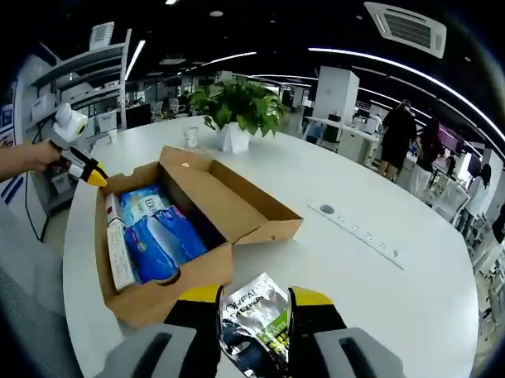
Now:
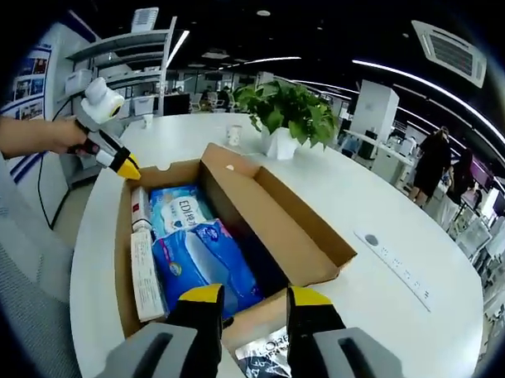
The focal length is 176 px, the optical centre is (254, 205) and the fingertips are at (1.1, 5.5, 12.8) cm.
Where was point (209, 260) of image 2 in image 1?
[166, 235]
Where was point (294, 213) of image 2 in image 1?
[245, 196]
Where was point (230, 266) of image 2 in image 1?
[182, 237]
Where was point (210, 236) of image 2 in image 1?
[166, 217]
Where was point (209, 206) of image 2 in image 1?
[170, 200]
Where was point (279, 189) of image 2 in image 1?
[231, 177]
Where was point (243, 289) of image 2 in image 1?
[195, 253]
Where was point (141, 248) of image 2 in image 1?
[115, 237]
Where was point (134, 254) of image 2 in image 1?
[110, 242]
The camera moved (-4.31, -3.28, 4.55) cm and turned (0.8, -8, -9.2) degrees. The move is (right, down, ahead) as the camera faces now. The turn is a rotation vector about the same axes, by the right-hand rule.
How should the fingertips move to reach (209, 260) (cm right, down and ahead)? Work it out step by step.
Match in image 1: (166, 235)
Lens distortion: small
With the camera's turn undone = (166, 235) rotated by (-0.8, 8, 9.2) degrees = (191, 224)
Parallax in y = 224 - 260 = -36 px
Pixels from centre = 224 - 205 = 19 px
Depth = (focal length · move down - pixels from centre · move ahead) / parallax = (176 · (-3.28) - 19 · 4.55) / (-36) = (-577.28 - 86.45) / (-36) = -663.73 / (-36) = 18.4 cm
Right of the camera ≈ -5.1 cm
Down from the camera ≈ 6.1 cm
Offset = (right, down, depth) - fingertips = (-5.1, 6.1, 18.4) - (1.1, 5.5, 12.8) = (-6.2, 0.6, 5.6) cm
If I closed now, would that point be between the fingertips? no
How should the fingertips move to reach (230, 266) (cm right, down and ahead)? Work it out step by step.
Match in image 1: (182, 237)
Lens distortion: small
With the camera's turn undone = (182, 237) rotated by (-0.8, 8, 9.2) degrees = (205, 228)
Parallax in y = 228 - 266 = -38 px
Pixels from centre = 228 - 205 = 23 px
Depth = (focal length · move down - pixels from centre · move ahead) / parallax = (176 · (-3.28) - 23 · 4.55) / (-38) = (-577.28 - 104.65) / (-38) = -681.93 / (-38) = 17.9 cm
Right of the camera ≈ -2.6 cm
Down from the camera ≈ 6.6 cm
Offset = (right, down, depth) - fingertips = (-2.6, 6.6, 17.9) - (1.1, 5.5, 12.8) = (-3.7, 1.1, 5.1) cm
If I closed now, would that point be between the fingertips? no
